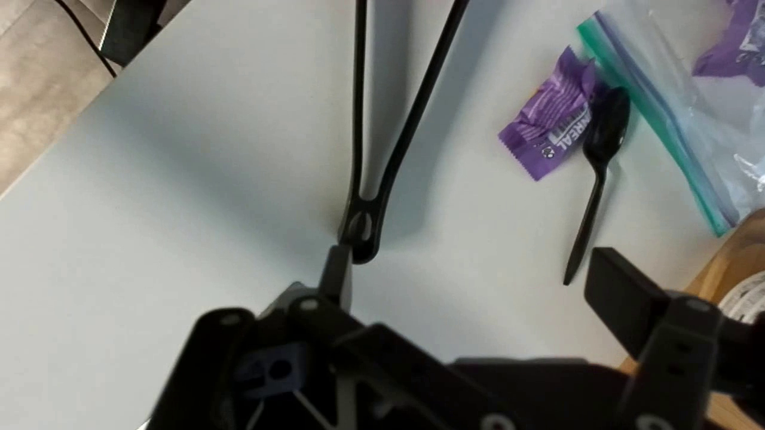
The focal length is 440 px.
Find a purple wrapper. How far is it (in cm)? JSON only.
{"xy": [553, 119], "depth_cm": 26.7}
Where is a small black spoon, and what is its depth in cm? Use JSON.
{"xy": [604, 129], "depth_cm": 27.4}
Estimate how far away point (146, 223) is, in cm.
26.2
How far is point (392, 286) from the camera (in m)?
0.30
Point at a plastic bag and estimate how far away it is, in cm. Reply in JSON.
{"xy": [669, 119], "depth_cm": 28.1}
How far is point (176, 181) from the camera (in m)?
0.26
